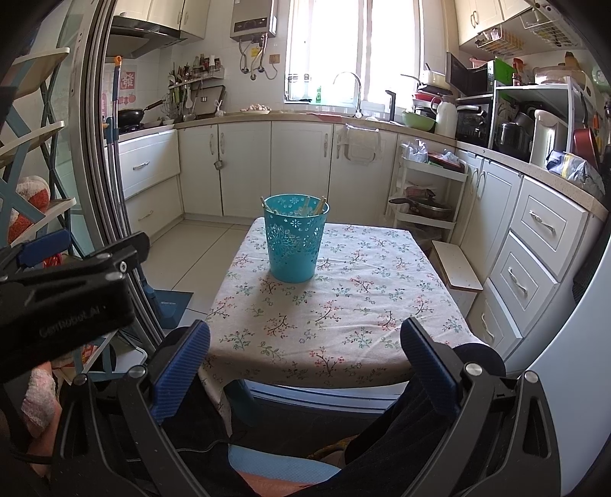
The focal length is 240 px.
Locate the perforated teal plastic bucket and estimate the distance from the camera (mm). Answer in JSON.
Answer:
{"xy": [296, 239], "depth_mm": 433}

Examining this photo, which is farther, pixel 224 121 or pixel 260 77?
pixel 260 77

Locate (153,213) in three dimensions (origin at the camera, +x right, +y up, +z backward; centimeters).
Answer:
(-101.4, 28.3, -130.8)

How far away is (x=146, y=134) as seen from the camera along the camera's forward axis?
1027mm

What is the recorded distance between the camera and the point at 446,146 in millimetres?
1080

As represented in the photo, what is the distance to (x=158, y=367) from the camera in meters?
0.068

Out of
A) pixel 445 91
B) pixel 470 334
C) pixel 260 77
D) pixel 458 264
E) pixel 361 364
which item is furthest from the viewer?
pixel 260 77

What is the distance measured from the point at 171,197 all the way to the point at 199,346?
171.5 centimetres

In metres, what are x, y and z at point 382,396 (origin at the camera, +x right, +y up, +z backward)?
(0.258, -0.470, -0.663)

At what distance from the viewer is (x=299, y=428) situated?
0.570 m

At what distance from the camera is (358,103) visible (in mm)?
1428

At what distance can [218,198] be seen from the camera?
1538 millimetres

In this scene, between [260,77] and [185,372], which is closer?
[185,372]

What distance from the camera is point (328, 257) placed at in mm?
588

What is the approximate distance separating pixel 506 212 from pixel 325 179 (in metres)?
0.996

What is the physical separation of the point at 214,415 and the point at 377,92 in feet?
6.775

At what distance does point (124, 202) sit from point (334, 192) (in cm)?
111.9

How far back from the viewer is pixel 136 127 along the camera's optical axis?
1113 mm
